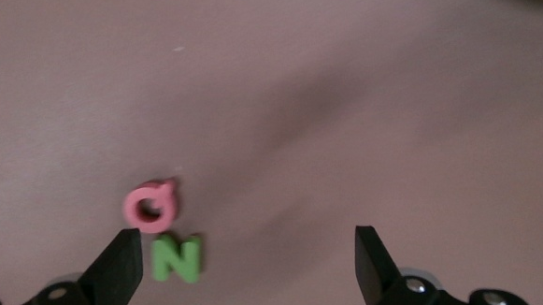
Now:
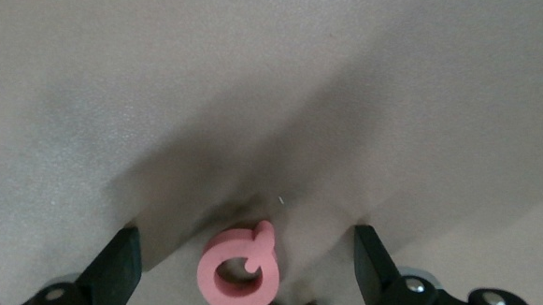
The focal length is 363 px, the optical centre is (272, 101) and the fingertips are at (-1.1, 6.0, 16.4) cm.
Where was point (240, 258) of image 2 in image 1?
[150, 199]
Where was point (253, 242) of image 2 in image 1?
[159, 190]
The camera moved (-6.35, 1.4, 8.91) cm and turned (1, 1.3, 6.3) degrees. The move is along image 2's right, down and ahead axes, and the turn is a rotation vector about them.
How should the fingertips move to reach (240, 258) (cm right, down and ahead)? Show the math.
Same point in image 1: (150, 199)
Lens distortion: small
With the camera's turn undone = (150, 199) rotated by (-1, -1.3, -6.3) degrees = (152, 220)
Disparity in x = 152 - 240 = -88 px
Pixels from centre = 152 - 272 = -120 px
Depth = (focal length * move right - pixels from centre * move ahead) / disparity = (363 * (-6.35) - (-120) * 8.91) / (-88) = (-2305.05 - (-1069.2)) / (-88) = -1235.85 / (-88) = 14.0 cm
Right of the camera = (x - centre x) * depth / focal length = (240 - 272) * 14.0 / 363 = -1.2 cm
Down from the camera = (y - centre y) * depth / focal length = (258 - 101) * 14.0 / 363 = 6.1 cm
Offset = (right, down, depth) - fingertips = (-1.2, 6.1, 14.0) - (-1.1, 6.0, 16.4) = (-0.1, 0.1, -2.4) cm
If I closed now, would that point be between the fingertips? yes
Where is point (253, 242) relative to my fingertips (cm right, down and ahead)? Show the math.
Same point in image 1: (159, 190)
Lens distortion: small
With the camera's turn undone = (159, 190) rotated by (-1, -1.3, -6.3) degrees = (160, 210)
Disparity in x = 160 - 253 = -93 px
Pixels from centre = 160 - 272 = -112 px
Depth = (focal length * move right - pixels from centre * move ahead) / disparity = (363 * (-6.35) - (-112) * 8.91) / (-93) = (-2305.05 - (-997.92)) / (-93) = -1307.13 / (-93) = 14.1 cm
Right of the camera = (x - centre x) * depth / focal length = (253 - 272) * 14.1 / 363 = -0.7 cm
Down from the camera = (y - centre y) * depth / focal length = (242 - 101) * 14.1 / 363 = 5.5 cm
Offset = (right, down, depth) - fingertips = (-0.7, 5.5, 14.1) - (-1.1, 6.0, 16.4) = (0.4, -0.5, -2.3) cm
If I closed now, would that point be between the fingertips? yes
